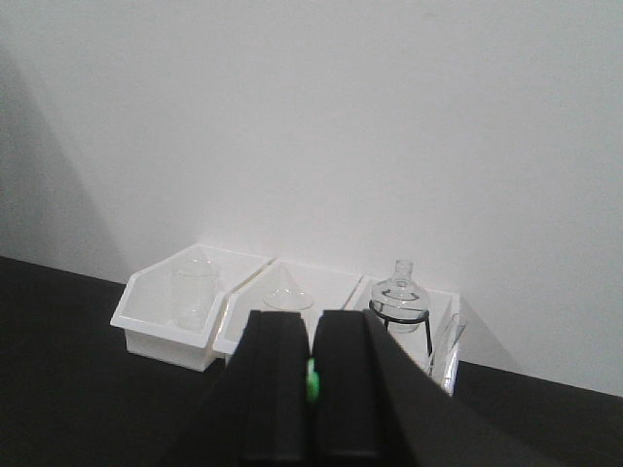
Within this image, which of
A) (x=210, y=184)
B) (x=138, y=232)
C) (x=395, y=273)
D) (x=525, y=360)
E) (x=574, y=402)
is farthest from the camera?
(x=138, y=232)

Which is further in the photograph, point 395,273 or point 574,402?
point 574,402

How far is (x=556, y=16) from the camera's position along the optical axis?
0.65 meters

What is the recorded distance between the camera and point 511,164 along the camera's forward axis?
706 millimetres

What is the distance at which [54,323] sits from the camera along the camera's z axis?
78.8 cm

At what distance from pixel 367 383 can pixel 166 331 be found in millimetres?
629

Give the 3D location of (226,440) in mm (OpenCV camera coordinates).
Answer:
(-13, 34, 74)

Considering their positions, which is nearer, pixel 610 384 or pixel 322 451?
pixel 322 451

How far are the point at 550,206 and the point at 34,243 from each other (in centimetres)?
97.6

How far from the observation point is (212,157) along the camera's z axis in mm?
849

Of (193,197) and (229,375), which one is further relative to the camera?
(193,197)

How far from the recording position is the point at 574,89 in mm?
661

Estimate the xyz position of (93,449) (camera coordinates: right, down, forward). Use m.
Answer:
(-0.238, 0.253, 0.532)

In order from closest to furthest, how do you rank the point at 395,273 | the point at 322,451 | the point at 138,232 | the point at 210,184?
1. the point at 322,451
2. the point at 395,273
3. the point at 210,184
4. the point at 138,232

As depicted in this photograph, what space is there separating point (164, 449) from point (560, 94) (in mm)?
676

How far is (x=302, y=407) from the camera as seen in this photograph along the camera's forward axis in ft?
0.28

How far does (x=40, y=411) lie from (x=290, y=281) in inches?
15.74

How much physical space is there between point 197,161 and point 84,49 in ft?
0.96

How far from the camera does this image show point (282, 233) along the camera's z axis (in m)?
0.84

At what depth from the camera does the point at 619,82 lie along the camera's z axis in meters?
0.64

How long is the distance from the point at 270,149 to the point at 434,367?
1.403 feet

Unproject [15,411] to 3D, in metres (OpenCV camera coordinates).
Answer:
(-0.353, 0.231, 0.578)

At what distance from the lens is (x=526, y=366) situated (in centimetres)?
76.3
